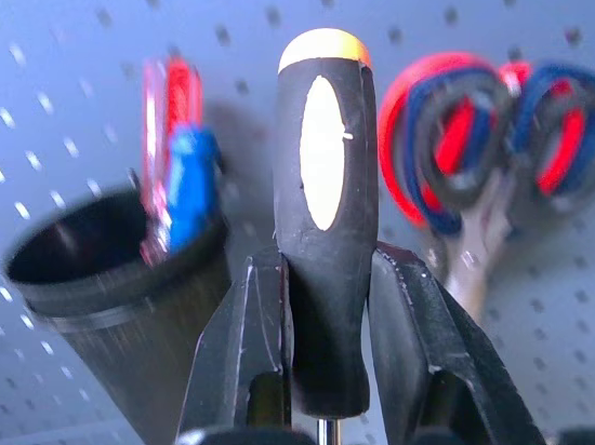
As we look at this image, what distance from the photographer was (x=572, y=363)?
27.2 centimetres

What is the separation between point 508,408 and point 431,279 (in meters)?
0.03

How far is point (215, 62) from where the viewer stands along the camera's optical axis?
0.651 ft

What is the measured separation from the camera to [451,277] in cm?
22.2

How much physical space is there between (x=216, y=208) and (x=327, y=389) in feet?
0.31

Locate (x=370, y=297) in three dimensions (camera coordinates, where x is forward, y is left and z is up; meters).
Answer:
(0.094, -0.016, -0.017)

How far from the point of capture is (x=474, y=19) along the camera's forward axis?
0.18 meters

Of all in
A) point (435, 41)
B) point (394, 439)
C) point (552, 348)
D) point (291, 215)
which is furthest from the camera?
point (552, 348)

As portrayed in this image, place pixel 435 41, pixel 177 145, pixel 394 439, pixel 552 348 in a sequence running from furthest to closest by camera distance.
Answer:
pixel 552 348, pixel 435 41, pixel 177 145, pixel 394 439

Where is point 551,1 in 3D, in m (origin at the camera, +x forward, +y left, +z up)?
(0.175, -0.104, 0.091)

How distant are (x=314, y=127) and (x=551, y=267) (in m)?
0.20

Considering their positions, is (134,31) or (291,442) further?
(134,31)

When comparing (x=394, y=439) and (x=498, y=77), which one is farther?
(x=498, y=77)

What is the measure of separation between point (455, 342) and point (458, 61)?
0.15 meters

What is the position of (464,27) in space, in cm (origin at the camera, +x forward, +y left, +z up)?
(18.2, -7.1, 8.4)

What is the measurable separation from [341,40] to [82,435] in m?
0.39

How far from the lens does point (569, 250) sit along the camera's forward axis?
23.0cm

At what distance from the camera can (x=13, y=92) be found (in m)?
0.21

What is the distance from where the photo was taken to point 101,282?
0.474ft

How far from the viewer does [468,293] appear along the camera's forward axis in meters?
0.22

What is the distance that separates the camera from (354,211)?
9.2 cm

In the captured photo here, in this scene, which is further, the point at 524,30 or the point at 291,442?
the point at 524,30

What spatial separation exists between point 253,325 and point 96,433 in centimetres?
36.3
